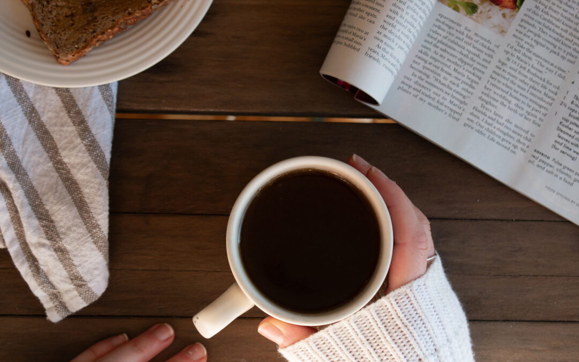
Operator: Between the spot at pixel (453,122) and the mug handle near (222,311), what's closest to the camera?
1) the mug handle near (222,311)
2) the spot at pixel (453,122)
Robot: 1)
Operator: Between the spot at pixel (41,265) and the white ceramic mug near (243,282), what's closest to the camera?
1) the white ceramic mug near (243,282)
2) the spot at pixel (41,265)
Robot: 1)
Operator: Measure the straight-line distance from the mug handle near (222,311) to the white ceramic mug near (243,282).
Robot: 1.9 cm
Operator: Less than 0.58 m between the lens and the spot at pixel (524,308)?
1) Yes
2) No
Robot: 1)
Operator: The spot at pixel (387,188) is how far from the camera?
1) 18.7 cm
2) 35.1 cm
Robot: 2)
